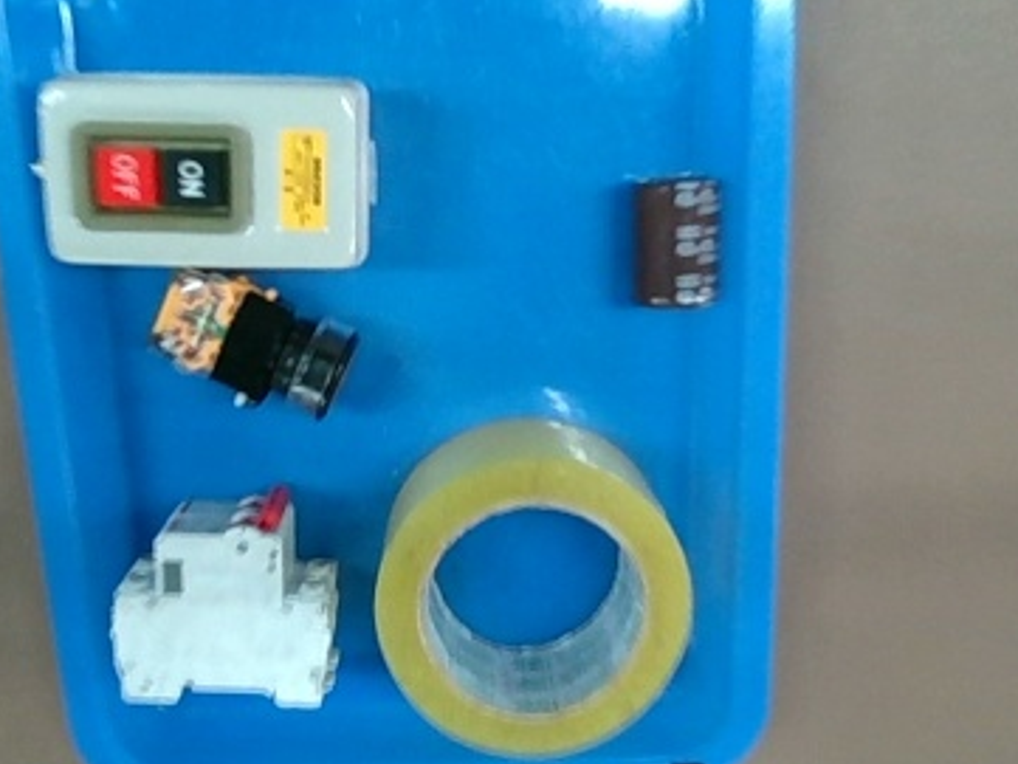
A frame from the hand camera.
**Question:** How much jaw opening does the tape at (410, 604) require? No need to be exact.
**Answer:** Roughly 11 cm

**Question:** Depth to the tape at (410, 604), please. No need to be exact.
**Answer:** Roughly 38 cm

